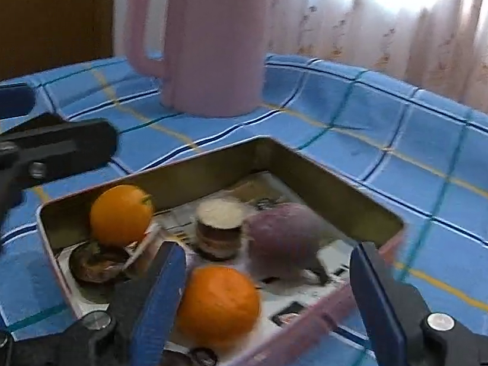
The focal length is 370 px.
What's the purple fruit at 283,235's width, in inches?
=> 1.7 in
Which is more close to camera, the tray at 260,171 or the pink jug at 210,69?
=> The tray
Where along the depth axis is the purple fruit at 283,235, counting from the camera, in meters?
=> 0.208 m
